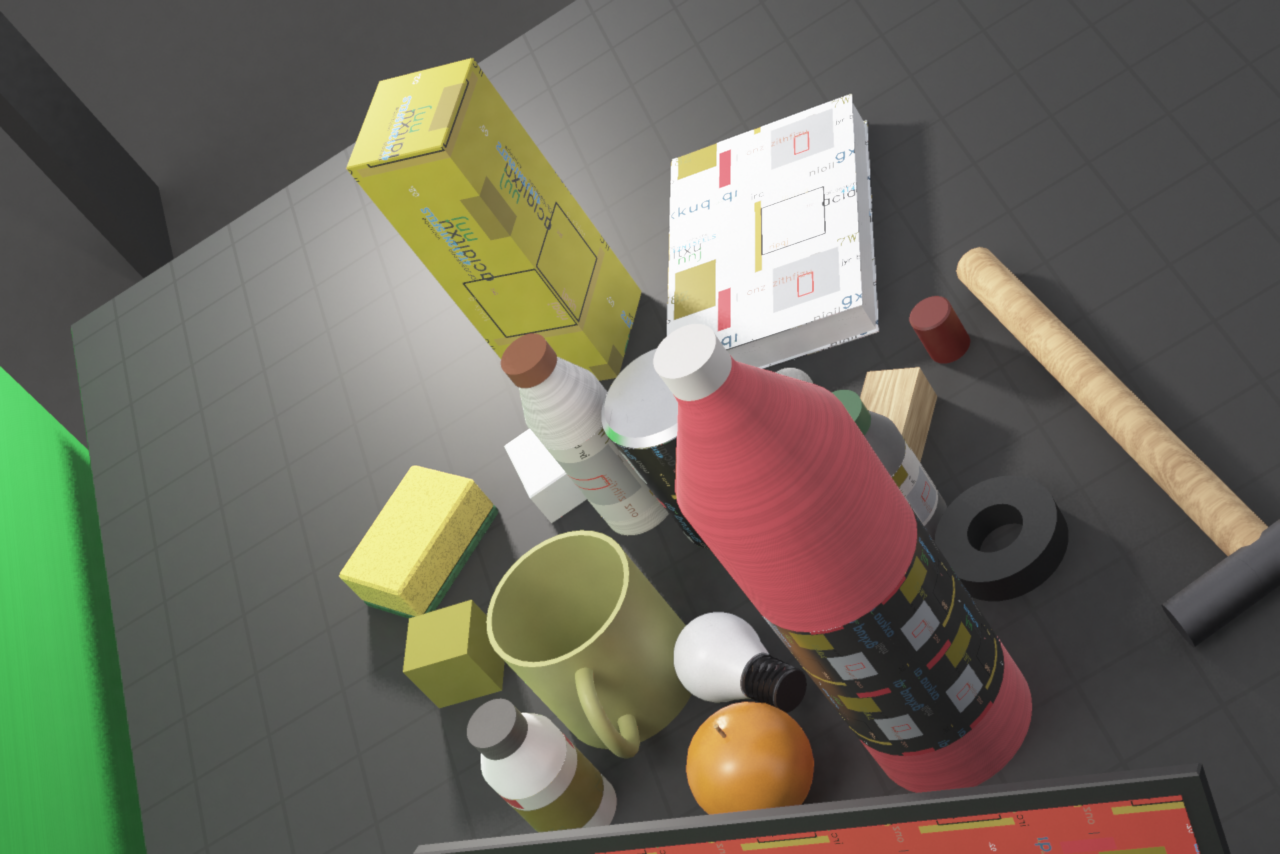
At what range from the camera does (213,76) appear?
360.5 cm

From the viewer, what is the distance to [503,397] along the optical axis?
151.9cm

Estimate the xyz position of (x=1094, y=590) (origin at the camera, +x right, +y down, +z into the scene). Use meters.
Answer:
(0.238, 0.086, 1.192)

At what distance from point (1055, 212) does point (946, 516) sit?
23.9cm

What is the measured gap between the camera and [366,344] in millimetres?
1628

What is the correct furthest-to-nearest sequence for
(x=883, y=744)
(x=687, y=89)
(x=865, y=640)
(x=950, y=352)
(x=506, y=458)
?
(x=687, y=89)
(x=506, y=458)
(x=950, y=352)
(x=883, y=744)
(x=865, y=640)

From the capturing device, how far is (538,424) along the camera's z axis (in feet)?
4.310

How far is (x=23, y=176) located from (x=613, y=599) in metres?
2.627

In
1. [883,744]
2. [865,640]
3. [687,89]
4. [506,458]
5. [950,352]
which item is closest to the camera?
[865,640]

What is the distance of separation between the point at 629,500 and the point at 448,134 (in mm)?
242

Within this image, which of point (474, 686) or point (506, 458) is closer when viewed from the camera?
point (474, 686)

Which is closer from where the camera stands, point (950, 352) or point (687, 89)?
point (950, 352)

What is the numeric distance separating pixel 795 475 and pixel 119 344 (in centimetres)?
92.4

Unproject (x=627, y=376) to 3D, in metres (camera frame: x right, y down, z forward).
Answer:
(-0.007, -0.029, 1.301)

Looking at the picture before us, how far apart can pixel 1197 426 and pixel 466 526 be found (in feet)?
1.516

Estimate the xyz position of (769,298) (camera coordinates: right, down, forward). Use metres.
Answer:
(0.081, -0.080, 1.413)

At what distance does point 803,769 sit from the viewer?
1.169m

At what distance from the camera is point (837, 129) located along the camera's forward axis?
4.866 ft

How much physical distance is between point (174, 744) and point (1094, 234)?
2.171 feet

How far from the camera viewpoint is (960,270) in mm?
1357

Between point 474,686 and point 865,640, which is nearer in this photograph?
point 865,640

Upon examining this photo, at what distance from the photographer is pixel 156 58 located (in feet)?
12.243

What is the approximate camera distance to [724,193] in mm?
1498
